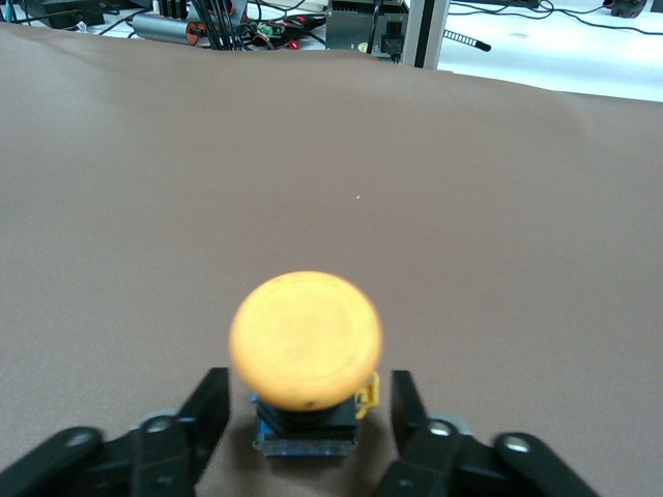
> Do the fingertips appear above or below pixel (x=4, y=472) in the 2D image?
above
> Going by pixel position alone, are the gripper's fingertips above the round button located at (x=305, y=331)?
no
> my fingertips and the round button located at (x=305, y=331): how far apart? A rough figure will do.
6 cm
